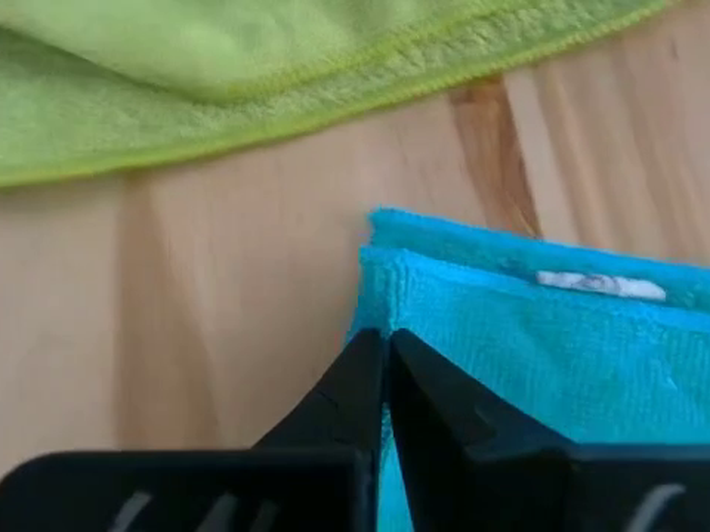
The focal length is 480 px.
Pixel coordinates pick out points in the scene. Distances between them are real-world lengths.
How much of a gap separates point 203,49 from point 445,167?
69 millimetres

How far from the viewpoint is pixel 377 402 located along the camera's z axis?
7.1 centimetres

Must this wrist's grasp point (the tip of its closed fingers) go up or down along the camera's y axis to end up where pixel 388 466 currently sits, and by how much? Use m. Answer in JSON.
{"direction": "down", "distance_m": 0.028}

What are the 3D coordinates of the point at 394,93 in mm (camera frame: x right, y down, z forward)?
(10, -44, 124)

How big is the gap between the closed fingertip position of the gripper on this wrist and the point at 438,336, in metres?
0.017

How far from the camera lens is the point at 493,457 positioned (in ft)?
0.184

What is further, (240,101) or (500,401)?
(240,101)

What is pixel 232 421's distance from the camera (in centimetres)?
12.0

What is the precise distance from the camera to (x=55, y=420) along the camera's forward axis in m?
0.122

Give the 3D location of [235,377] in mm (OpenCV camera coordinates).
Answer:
(-30, 29, 121)

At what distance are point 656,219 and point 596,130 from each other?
26mm

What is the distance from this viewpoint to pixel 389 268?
11.9cm

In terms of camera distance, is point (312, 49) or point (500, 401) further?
point (312, 49)

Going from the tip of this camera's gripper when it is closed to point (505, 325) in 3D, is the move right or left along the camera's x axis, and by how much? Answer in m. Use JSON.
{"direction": "right", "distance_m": 0.030}

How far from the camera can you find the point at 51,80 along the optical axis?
0.123 meters

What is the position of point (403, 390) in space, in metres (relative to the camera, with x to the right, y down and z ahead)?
(0.008, 0.022, 0.086)

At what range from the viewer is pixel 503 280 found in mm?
119

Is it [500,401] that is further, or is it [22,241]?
[22,241]

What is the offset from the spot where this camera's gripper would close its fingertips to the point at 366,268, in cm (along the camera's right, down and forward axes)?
(-0.3, -1.8, 1.2)

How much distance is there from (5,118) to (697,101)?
0.176 m

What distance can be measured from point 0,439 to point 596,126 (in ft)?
0.575

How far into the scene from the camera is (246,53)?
0.122 m

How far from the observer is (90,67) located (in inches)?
4.89

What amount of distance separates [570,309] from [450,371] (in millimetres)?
49

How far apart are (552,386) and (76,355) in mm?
121
